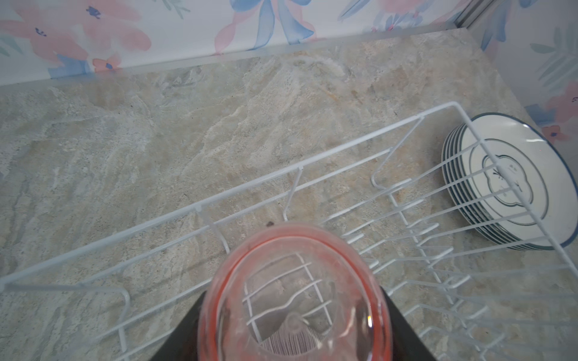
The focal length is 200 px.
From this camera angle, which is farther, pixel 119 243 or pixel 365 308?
pixel 119 243

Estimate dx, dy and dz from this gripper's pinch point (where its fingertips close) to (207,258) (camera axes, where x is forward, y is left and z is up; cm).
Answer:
(14.6, 9.0, -3.0)

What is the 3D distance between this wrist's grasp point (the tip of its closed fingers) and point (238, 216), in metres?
0.18

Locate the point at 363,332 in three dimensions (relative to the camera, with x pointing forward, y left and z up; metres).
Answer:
(0.069, -0.027, -0.047)

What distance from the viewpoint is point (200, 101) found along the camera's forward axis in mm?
302

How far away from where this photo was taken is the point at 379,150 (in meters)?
0.33

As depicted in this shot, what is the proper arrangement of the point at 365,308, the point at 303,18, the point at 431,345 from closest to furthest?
the point at 365,308 < the point at 431,345 < the point at 303,18

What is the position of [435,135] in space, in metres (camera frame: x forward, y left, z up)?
(0.358, -0.267, 0.082)

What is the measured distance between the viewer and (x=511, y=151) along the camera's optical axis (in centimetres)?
33.2

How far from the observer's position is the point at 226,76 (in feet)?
1.06

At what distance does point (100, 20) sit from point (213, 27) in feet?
0.46

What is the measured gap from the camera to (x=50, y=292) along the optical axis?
208 millimetres

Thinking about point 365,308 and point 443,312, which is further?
point 443,312

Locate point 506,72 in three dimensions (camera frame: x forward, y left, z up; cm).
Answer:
(47.2, -51.6, 24.4)

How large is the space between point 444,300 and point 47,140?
546 millimetres

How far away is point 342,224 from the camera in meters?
0.28

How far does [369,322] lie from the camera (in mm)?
70

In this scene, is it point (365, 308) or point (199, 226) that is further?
point (199, 226)

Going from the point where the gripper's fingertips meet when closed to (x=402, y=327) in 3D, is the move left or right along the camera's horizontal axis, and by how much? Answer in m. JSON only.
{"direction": "right", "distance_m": 0.042}

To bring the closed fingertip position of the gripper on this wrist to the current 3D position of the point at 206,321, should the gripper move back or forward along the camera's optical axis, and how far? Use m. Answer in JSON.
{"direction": "back", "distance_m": 0.025}

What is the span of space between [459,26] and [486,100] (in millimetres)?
233

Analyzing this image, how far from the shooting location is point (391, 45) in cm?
41.3

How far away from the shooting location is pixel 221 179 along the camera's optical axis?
0.27 m

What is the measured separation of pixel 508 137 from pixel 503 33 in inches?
12.06

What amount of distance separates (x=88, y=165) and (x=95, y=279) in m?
0.13

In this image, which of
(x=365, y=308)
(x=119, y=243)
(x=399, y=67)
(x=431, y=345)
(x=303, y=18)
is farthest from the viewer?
(x=399, y=67)

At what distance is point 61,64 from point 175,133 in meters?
0.18
